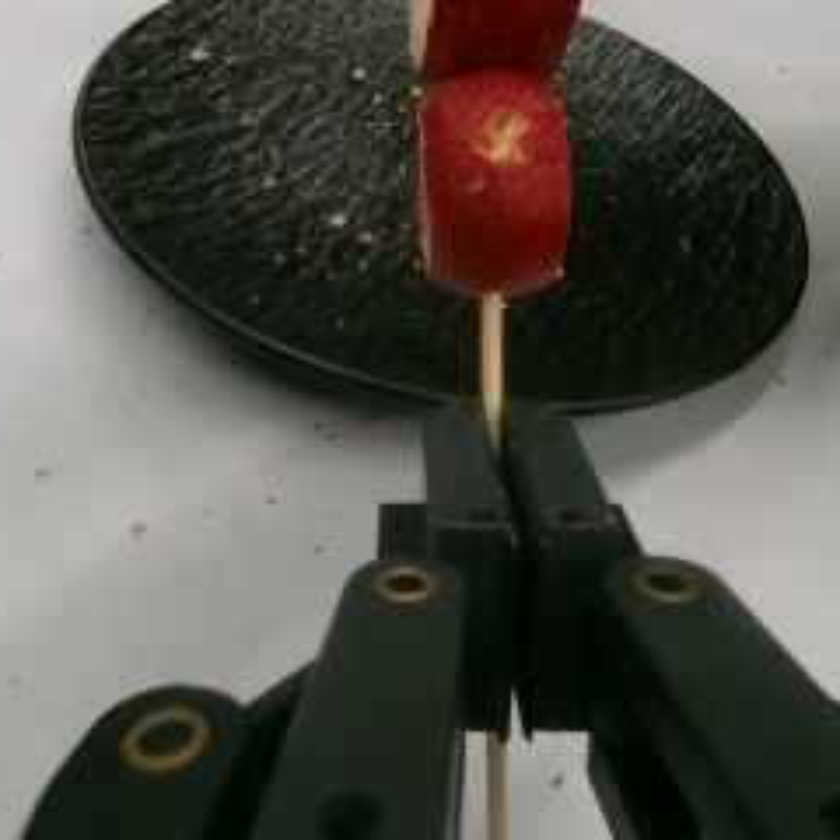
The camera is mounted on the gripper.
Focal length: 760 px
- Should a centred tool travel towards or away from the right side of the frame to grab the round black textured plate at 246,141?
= away from
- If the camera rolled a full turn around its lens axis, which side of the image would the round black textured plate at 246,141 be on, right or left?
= left
